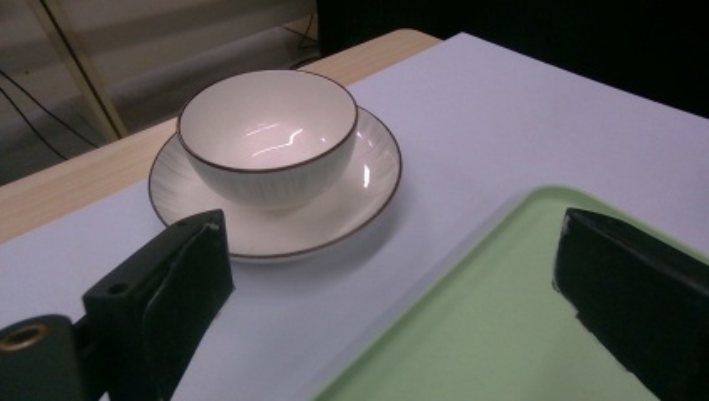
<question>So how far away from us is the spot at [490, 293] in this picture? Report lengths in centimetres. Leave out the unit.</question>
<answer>22.4</answer>
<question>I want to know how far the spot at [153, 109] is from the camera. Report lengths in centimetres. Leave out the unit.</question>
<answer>136.0</answer>
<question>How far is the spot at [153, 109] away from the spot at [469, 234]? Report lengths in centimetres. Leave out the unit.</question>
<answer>143.4</answer>
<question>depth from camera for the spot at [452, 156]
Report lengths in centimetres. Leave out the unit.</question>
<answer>31.9</answer>
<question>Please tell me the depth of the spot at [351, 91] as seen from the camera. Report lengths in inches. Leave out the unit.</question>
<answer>15.3</answer>
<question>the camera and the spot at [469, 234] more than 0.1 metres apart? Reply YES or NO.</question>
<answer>YES.</answer>
